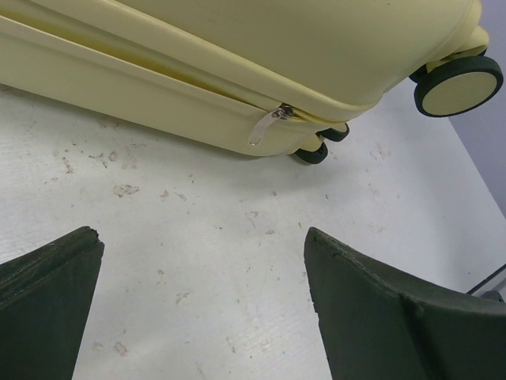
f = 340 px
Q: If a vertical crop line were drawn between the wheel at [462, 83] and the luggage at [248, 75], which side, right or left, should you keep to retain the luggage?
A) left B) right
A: A) left
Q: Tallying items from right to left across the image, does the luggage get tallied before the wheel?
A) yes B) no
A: B) no
